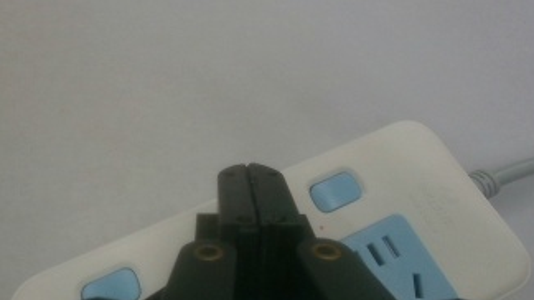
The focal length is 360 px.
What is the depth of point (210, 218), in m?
0.087
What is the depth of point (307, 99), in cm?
18.0
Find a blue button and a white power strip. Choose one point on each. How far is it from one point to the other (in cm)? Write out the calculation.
Blue button: at (335, 190), depth ~ 12.9 cm
White power strip: at (389, 182), depth ~ 13.1 cm
Difference across the image ~ 2.1 cm
Depth difference = 13.1 - 12.9 = 0.2 cm
Total distance = sqrt(difference across the image**2 + depth difference**2) = sqrt(2.1**2 + 0.2**2) = 2.1 cm
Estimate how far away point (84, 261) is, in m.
0.117
